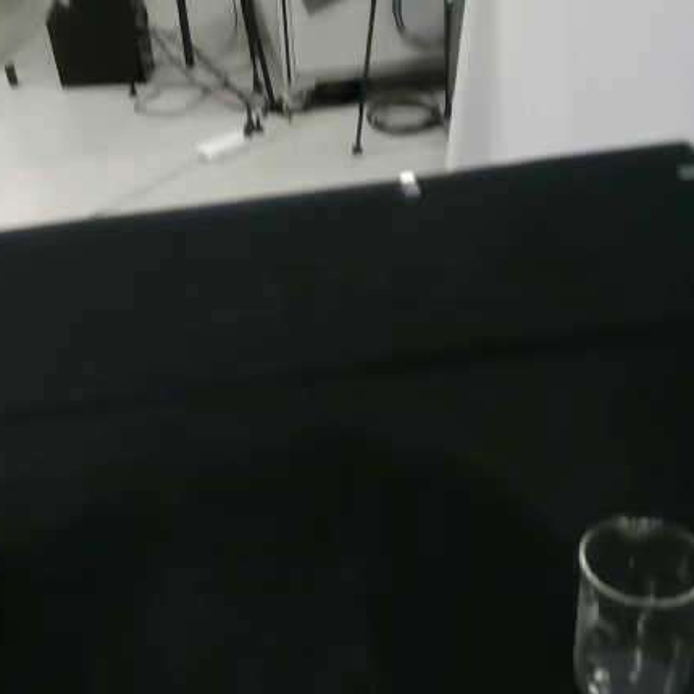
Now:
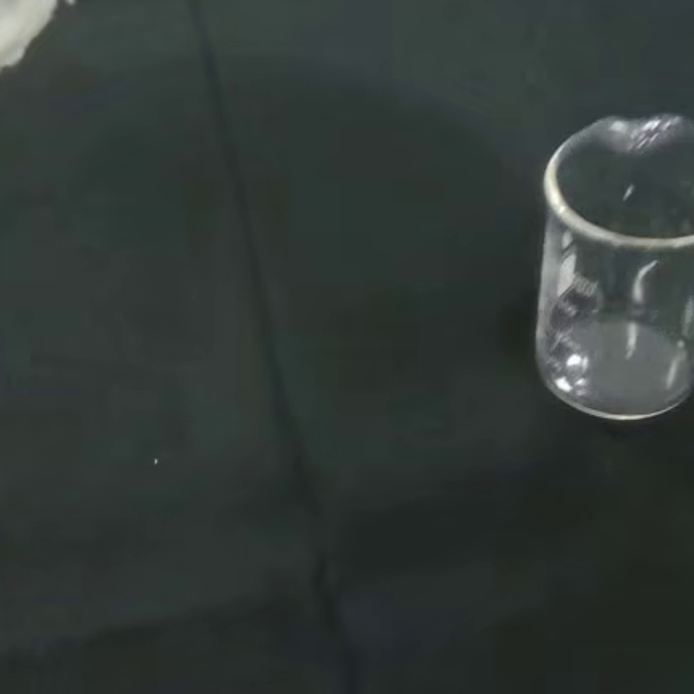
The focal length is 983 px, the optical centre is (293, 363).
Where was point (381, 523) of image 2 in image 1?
out of view
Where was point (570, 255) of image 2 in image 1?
[595, 603]
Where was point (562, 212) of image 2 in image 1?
[588, 574]
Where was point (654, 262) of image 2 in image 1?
[649, 611]
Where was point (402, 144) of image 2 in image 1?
[471, 506]
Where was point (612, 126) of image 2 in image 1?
[620, 521]
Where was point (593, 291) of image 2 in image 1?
[611, 628]
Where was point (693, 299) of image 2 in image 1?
[678, 639]
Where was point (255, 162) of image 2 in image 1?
[367, 511]
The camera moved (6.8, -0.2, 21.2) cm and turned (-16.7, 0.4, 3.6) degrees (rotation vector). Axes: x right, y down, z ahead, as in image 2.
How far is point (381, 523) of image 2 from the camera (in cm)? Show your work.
Same point in image 1: out of view, so can't triangulate
Depth by eye ≈ 37.8 cm
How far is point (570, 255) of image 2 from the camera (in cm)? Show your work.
Same point in image 1: (595, 603)
Lens distortion: small
Without the rotation = (595, 603) rotated by (16.7, -0.4, -3.6) degrees = (585, 293)
Disparity in y = 293 - 255 = 38 px
Pixels from centre = 293 - 363 = -70 px
Depth = (focal length * move down - pixels from centre * move ahead) / disparity = (983 * (-0.2) - (-70) * 21.2) / 38 = (-196.6 - (-1484)) / 38 = 1287.4 / 38 = 33.9 cm
